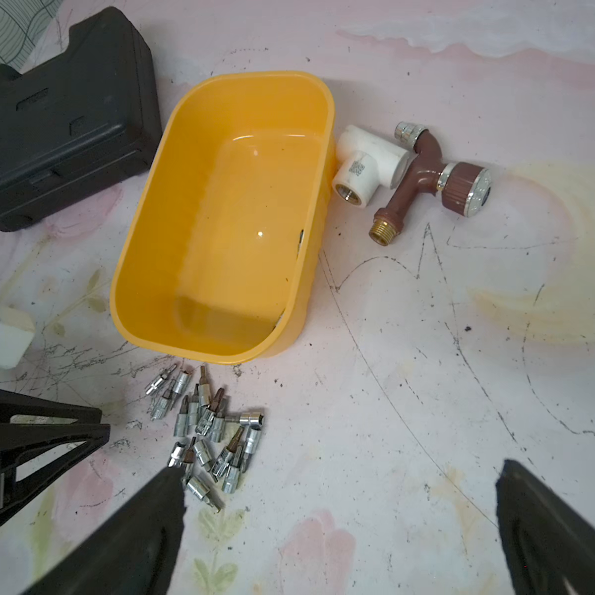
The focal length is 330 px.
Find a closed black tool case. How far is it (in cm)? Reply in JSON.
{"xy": [56, 118], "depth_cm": 35.6}
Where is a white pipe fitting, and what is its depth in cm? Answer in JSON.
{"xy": [367, 165], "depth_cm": 29.2}
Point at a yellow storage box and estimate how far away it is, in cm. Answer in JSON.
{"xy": [154, 206], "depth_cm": 30.3}
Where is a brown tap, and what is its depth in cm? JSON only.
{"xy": [427, 169], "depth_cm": 28.9}
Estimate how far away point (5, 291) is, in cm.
39.1
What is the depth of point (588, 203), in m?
0.277
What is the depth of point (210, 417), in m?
0.287
